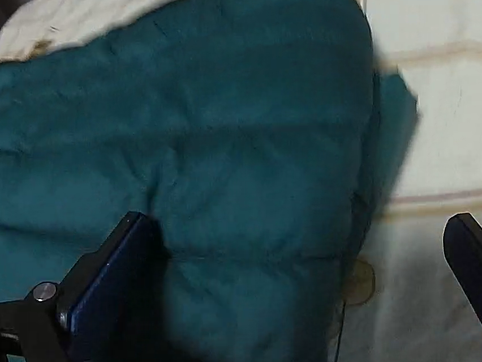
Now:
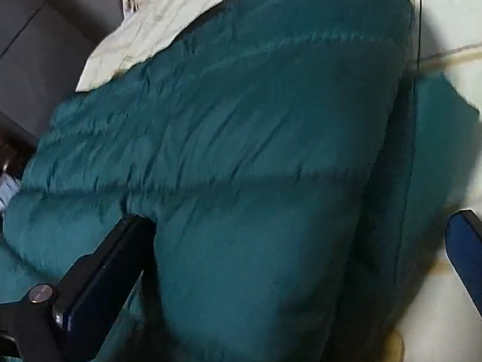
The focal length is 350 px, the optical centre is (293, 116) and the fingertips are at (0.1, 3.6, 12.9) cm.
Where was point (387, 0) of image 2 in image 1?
[358, 14]
